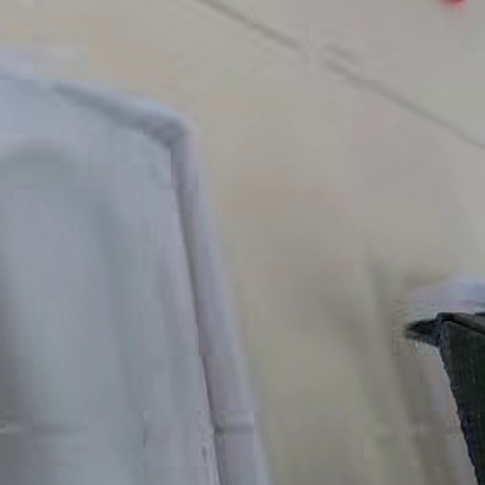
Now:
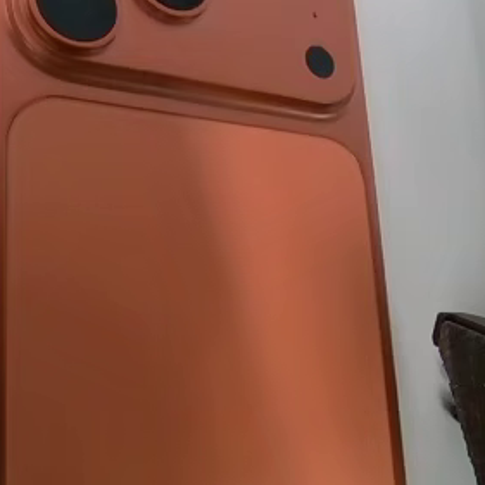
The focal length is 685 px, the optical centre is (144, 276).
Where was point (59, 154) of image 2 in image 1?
out of view
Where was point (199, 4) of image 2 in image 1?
out of view
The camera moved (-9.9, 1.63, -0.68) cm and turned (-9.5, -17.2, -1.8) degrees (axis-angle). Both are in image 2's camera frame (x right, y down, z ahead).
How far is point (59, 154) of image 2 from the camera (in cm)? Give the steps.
Match in image 1: out of view, so can't triangulate
Estimated depth ≈ 9.9 cm
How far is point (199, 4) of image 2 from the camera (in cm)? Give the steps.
Match in image 1: out of view, so can't triangulate
Estimated depth ≈ 11.3 cm
